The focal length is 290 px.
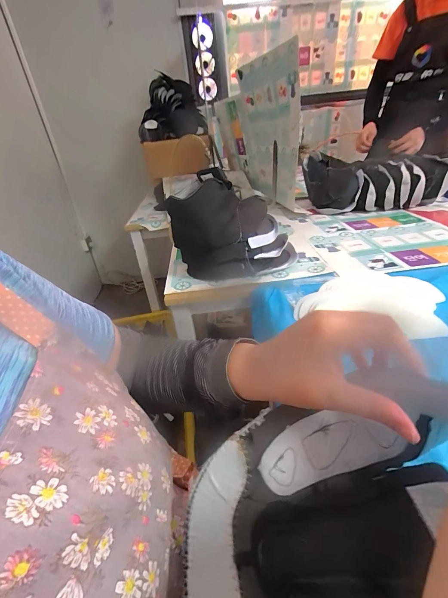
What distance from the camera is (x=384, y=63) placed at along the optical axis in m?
1.673

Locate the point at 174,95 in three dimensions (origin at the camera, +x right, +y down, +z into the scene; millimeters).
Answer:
(-209, -865, 1221)

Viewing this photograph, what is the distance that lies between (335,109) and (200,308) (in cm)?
195.4

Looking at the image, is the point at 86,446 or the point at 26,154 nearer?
the point at 86,446

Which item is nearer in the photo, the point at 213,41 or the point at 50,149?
the point at 213,41

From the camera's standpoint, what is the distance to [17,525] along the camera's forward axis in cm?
14.9

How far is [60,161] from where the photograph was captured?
189.7 cm

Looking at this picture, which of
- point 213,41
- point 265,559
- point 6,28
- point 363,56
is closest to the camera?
point 265,559

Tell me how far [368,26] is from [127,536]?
7.630 feet

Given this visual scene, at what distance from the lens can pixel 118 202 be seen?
202.9cm

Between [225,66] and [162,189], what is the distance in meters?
0.655

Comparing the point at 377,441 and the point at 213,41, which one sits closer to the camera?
the point at 377,441

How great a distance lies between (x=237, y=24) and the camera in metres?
1.278

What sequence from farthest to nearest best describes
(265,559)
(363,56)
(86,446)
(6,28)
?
1. (363,56)
2. (6,28)
3. (265,559)
4. (86,446)

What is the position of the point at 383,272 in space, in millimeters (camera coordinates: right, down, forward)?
(356, -59, 640)

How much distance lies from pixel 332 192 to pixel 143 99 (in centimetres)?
116.1

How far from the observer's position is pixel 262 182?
1.237m

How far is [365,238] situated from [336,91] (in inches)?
60.28

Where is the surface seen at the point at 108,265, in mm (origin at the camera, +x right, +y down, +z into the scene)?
(-907, -262, 2257)

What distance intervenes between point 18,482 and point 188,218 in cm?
51.2

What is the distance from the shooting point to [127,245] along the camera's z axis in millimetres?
2197

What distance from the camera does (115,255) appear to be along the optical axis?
87.59 inches

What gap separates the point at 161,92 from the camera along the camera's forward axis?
1235 mm
